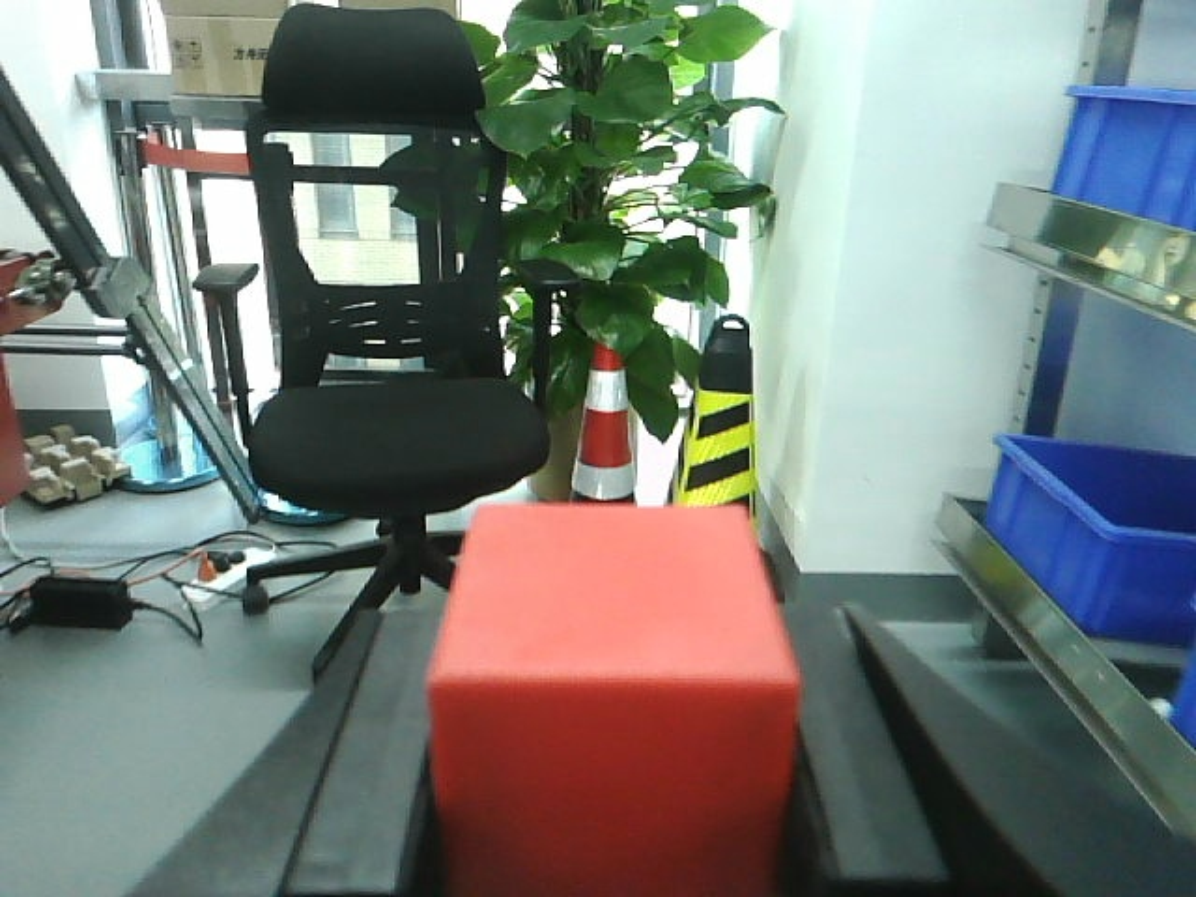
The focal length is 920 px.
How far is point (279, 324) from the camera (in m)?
1.808
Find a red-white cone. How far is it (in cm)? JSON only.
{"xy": [604, 471], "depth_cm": 206.4}
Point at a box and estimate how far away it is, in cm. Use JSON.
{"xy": [1094, 518], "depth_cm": 122.9}
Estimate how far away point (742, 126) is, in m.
2.396
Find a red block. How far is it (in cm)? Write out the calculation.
Pixel: (612, 681)
Edge pixels: (430, 700), (797, 700)
Size in the image = 797 - 430 = 367 px
True size ~ 2.9 cm
Depth = focal length * true size / size in the image = 920 * 2.9 / 367 = 7.3 cm
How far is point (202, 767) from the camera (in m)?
1.468
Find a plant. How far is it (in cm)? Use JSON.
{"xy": [604, 116], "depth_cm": 182.1}
